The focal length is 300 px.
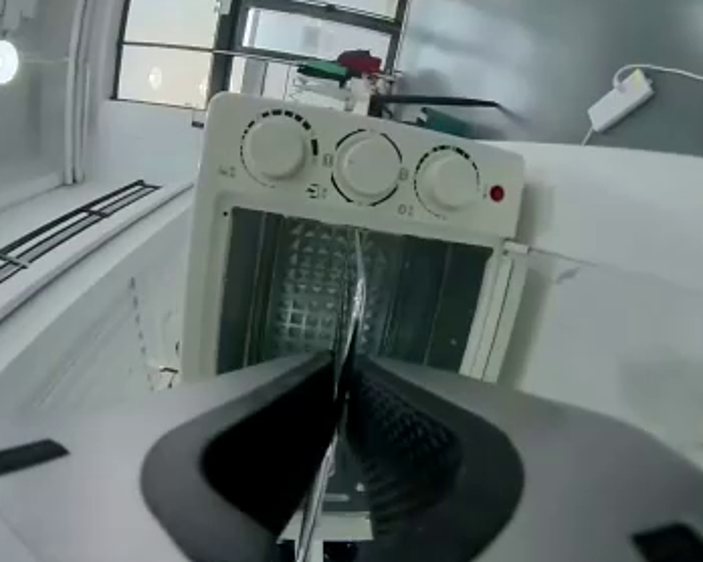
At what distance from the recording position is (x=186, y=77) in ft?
11.56

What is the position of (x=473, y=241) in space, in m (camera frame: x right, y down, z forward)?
(0.101, -0.030, 0.241)

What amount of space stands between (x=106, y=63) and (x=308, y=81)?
3310 millimetres

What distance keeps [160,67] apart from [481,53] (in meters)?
4.53

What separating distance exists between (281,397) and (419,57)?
3.79m

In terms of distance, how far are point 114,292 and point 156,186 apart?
266.6 cm

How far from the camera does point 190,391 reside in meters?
0.08

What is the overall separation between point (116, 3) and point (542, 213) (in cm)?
591.7

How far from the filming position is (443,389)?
0.280 ft

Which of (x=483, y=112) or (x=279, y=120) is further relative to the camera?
(x=483, y=112)

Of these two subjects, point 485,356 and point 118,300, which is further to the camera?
point 118,300

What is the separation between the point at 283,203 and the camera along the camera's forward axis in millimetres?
207

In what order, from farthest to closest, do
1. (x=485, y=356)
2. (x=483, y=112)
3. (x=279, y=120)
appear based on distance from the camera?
(x=483, y=112) → (x=485, y=356) → (x=279, y=120)

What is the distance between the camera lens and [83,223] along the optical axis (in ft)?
9.12

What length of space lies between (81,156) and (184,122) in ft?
6.38

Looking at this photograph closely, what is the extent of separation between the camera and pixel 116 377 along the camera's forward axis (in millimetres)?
2821

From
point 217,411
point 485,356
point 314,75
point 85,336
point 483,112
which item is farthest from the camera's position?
point 314,75

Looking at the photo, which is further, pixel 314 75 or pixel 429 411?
pixel 314 75

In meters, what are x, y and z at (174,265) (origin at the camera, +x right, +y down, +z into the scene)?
(-2.484, -0.130, 3.969)

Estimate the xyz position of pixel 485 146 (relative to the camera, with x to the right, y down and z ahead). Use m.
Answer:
(0.108, -0.102, 0.213)

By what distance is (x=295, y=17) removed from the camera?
3.24 meters

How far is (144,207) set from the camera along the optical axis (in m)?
2.92

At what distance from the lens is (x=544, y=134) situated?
119.3 cm
